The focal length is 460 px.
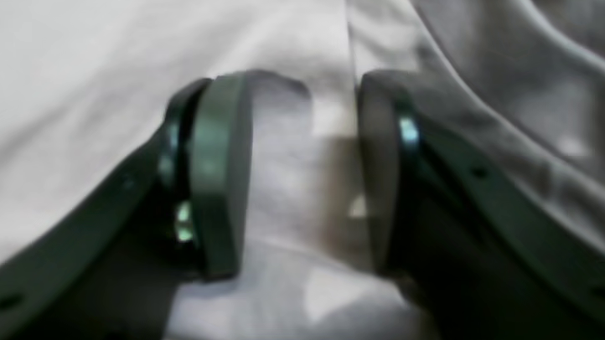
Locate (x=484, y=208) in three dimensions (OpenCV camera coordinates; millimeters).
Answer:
(28, 6, 70)

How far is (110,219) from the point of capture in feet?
0.237

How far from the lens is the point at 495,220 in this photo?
0.221 ft

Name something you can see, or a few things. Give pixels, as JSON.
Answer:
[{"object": "T-shirt", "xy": [15, 44]}]

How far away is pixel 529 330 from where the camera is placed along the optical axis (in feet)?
0.200

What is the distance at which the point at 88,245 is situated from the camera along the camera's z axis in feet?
0.218

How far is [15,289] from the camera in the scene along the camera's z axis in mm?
58

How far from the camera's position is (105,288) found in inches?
2.63

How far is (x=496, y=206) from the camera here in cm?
7.1

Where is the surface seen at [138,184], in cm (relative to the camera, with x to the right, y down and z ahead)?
(-2.9, 0.2, 8.1)

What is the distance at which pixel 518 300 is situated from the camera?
62mm
